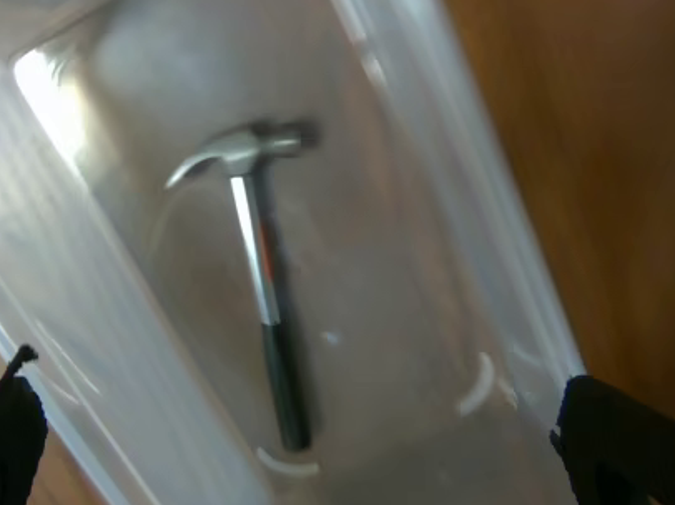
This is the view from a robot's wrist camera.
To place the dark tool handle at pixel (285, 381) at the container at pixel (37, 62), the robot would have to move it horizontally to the left in the image.
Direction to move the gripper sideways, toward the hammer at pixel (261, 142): left.
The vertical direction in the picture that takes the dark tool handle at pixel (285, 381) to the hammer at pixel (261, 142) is up.
